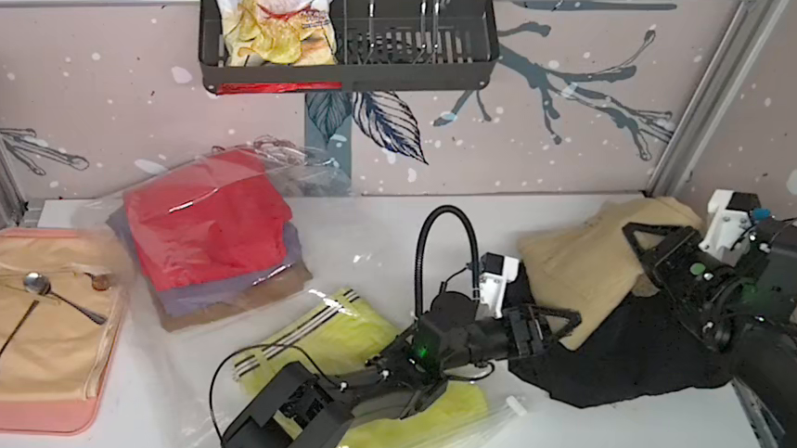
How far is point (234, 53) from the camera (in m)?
0.89
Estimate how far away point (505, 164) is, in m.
1.23
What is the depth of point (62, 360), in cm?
101.7
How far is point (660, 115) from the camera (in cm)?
118.3
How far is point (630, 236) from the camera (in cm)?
87.1
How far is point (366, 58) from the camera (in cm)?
108.4
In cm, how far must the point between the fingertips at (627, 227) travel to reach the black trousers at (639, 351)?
19.0
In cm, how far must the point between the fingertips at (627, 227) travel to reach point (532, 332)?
19.1
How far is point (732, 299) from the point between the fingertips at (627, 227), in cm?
20.1
